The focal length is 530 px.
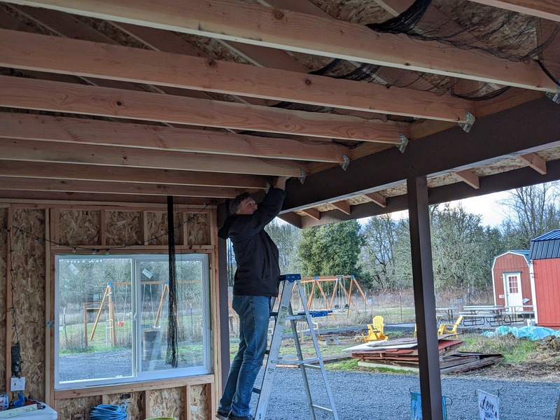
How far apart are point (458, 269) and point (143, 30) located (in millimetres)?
15319

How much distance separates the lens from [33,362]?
5.55 metres

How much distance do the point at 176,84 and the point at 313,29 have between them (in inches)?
31.6

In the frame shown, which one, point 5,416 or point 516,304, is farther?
point 516,304

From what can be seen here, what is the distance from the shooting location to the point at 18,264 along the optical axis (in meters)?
5.64

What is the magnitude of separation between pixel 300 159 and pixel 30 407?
10.8ft

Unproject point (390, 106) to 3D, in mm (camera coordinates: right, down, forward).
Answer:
(661, -615, 3158)

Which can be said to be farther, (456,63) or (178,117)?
(178,117)

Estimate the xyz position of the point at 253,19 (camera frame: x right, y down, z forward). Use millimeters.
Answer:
(-108, -762, 2125)

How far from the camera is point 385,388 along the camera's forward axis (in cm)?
915

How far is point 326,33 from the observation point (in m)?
2.28

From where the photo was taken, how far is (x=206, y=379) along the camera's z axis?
20.4ft

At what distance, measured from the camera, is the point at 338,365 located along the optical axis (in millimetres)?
11609

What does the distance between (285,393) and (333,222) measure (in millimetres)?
4007

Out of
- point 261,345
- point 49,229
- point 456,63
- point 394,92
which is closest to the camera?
point 456,63

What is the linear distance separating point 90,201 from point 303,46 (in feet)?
14.1

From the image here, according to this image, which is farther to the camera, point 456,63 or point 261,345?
point 261,345

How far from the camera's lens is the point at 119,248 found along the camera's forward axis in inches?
239

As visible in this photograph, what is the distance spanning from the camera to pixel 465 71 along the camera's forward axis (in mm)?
2607

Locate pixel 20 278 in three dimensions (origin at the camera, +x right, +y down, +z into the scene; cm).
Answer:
(-276, 73, 563)

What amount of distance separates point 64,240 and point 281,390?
535cm

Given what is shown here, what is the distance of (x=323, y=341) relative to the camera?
1448cm

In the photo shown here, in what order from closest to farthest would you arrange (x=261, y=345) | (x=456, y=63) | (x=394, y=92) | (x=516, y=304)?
(x=456, y=63)
(x=394, y=92)
(x=261, y=345)
(x=516, y=304)
